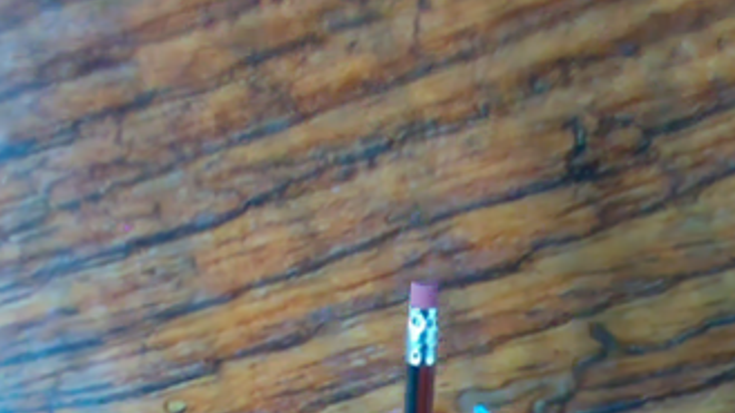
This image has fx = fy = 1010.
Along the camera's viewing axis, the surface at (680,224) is 305 mm out.
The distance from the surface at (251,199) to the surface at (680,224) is 133 mm.
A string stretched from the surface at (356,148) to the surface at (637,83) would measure 89 mm.
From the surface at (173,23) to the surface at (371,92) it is 65 mm.
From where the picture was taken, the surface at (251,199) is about 318 mm away.
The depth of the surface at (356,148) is 314 mm.
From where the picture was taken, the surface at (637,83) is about 304 mm away.
